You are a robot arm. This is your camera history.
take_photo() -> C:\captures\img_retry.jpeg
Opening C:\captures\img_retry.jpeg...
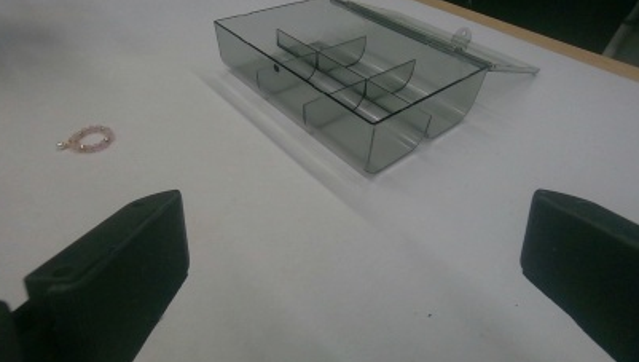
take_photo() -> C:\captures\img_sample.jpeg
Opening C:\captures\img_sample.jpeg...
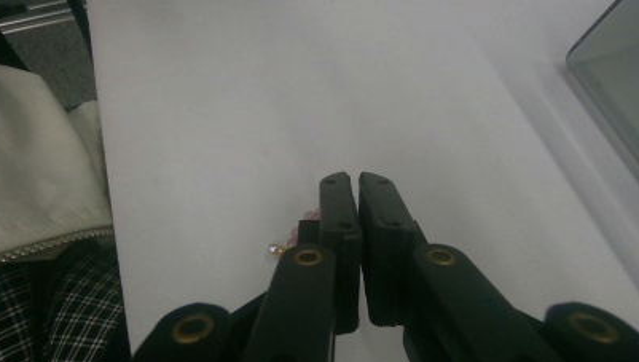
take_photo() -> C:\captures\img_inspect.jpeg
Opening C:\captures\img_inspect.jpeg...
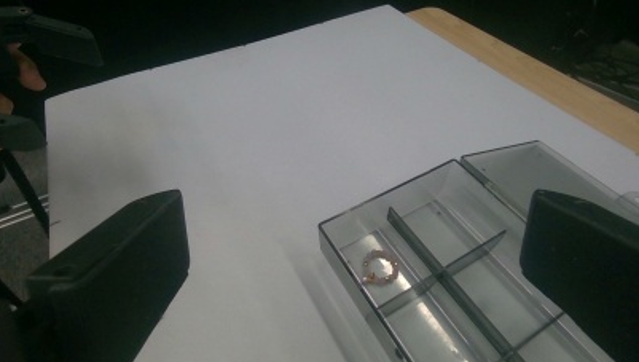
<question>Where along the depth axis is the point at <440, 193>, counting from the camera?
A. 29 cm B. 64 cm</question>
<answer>A</answer>
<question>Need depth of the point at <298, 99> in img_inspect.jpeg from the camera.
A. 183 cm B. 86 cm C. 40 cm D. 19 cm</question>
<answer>C</answer>
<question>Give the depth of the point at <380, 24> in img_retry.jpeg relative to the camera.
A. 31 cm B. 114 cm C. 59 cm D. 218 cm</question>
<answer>A</answer>
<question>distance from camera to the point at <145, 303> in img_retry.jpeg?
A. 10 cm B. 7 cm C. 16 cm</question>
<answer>B</answer>
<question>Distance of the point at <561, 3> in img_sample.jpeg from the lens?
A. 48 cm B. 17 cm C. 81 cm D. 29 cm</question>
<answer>B</answer>
